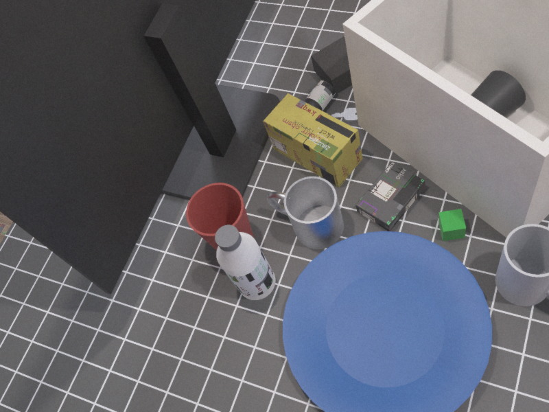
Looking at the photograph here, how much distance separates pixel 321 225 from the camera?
31.80 inches

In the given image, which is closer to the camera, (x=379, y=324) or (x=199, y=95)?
(x=379, y=324)

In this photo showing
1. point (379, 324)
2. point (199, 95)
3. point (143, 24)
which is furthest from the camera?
point (199, 95)

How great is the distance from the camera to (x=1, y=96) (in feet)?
1.86

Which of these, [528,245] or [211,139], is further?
[211,139]

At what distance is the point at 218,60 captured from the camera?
938 millimetres

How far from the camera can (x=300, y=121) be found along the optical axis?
0.89 metres

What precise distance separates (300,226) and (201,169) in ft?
0.77

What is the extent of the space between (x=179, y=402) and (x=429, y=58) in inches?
24.74

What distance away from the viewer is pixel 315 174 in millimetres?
929

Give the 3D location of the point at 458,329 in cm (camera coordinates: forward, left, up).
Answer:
(76.6, -23.3, -15.6)

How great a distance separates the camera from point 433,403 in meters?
0.73

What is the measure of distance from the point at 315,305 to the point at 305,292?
0.02 m

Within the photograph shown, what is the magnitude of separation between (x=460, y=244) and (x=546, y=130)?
0.717 ft

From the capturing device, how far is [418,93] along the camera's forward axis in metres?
0.74

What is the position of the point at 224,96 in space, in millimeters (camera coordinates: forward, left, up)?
(1029, 84, 186)

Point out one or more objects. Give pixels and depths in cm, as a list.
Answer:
- monitor (118,119): 73.8 cm
- plate (387,327): 79.1 cm
- cup (217,211): 87.6 cm
- box (333,65): 97.2 cm

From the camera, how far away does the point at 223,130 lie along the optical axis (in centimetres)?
94.7
